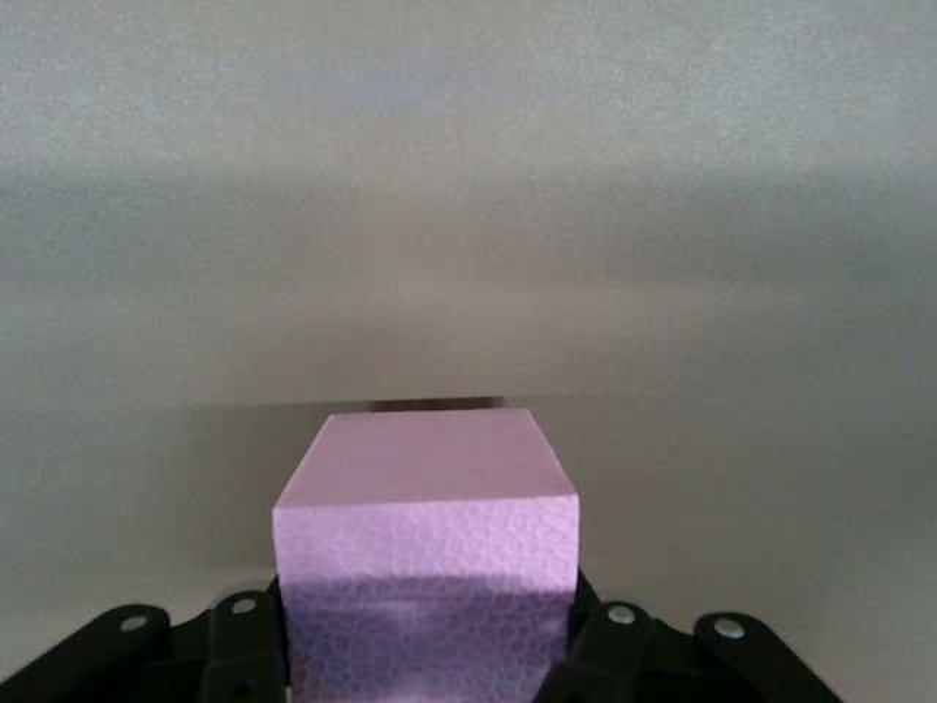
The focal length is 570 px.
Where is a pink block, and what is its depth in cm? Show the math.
Position in the image: (428, 526)
Edges: (277, 555), (577, 555)
Size in pixels = 577 - 277 = 300 px
Actual size ~ 5.8 cm
Distance = focal length * actual size / size in pixels = 570 * 5.8 / 300 = 11.0 cm
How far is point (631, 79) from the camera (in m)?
0.16
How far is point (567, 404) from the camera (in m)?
0.18
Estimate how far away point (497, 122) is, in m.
0.16
